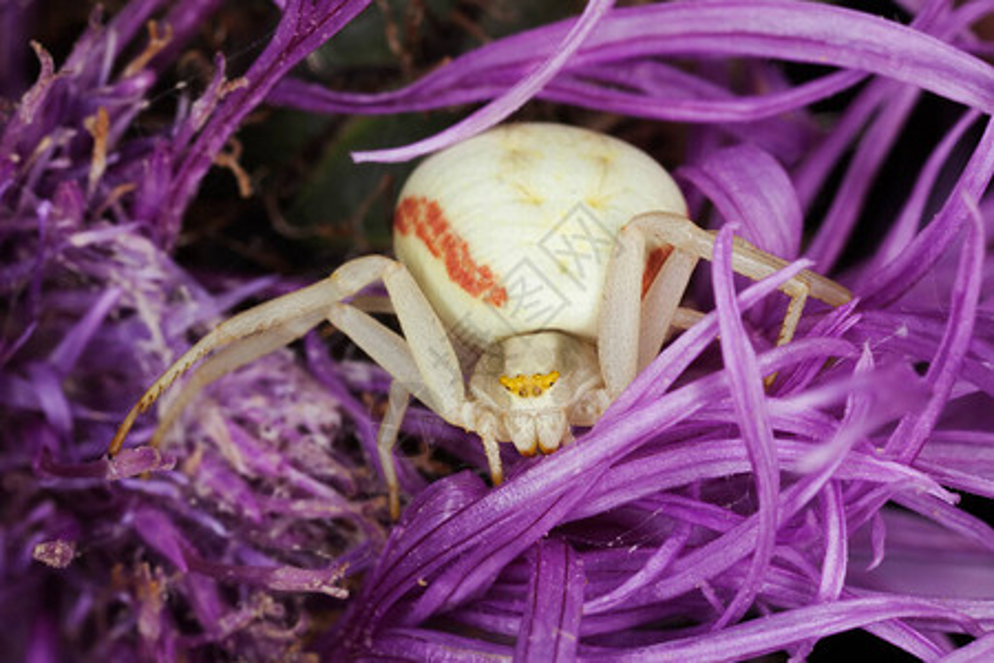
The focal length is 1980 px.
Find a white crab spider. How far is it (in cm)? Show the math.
Position in the image: (509, 290)
Opposite edges: (111, 443), (833, 283)
Size in the image = √((833 - 111)² + (443 - 283)²) = 740 px
Physical size ≈ 1.6 cm
Depth = focal length × physical size / size in the image = 1980 × 1.6 / 740 = 4.3 cm
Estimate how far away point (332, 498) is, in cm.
4.4
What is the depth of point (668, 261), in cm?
4.1
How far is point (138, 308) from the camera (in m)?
0.045
